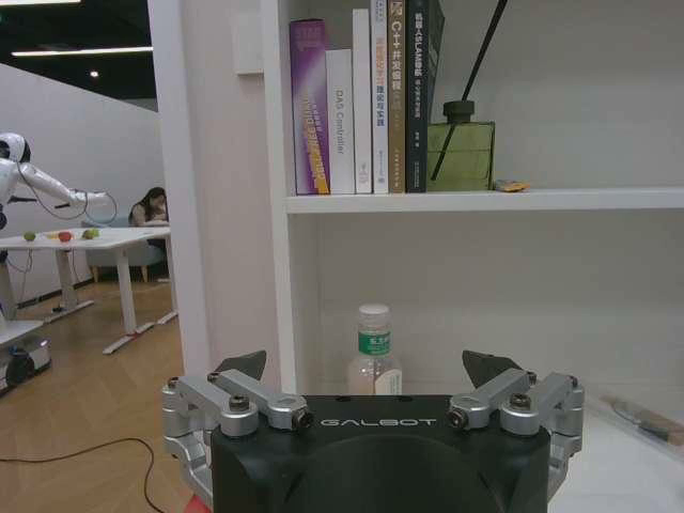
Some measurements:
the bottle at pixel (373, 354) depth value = 52.4 centimeters
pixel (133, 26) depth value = 517.7 centimeters
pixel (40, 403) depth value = 217.9 centimeters
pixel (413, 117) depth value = 49.3 centimeters
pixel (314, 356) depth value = 66.8 centimeters
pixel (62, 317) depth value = 355.0 centimeters
